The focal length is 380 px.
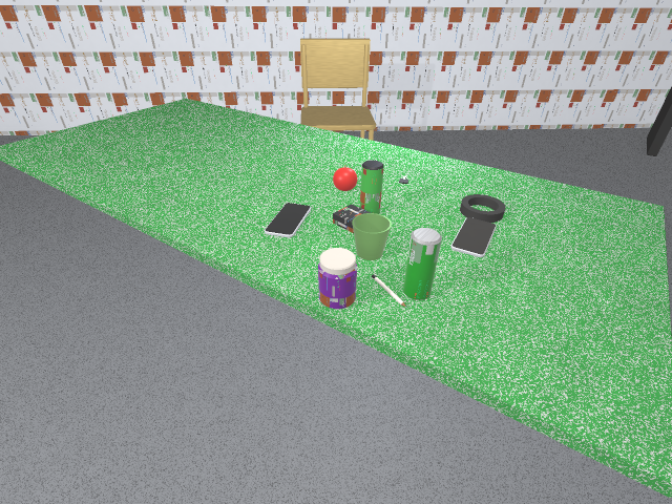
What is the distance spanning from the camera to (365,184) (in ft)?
3.033

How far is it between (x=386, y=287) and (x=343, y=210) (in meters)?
0.275

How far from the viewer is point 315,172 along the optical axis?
1196 mm

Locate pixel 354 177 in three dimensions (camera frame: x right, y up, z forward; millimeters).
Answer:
(51, 205, 1059)

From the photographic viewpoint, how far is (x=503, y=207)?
973 mm

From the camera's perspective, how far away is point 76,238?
205.0 cm

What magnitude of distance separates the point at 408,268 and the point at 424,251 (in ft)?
0.179

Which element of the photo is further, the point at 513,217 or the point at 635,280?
the point at 513,217

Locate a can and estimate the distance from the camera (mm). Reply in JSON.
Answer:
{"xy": [372, 186], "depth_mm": 922}

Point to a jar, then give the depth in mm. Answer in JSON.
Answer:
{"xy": [337, 278], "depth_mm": 655}

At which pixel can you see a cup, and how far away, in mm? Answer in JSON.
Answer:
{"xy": [371, 242], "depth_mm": 787}

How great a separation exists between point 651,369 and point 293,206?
0.787 metres

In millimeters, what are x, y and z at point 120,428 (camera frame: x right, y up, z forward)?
(-671, -550, 1192)

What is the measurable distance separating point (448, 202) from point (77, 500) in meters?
1.285

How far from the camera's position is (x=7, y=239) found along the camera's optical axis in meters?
2.038

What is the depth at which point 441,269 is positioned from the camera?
0.803 meters

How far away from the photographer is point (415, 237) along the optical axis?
0.657m

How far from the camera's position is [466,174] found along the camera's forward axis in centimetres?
119.1

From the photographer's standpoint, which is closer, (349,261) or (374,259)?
(349,261)

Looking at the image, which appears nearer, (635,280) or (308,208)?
(635,280)
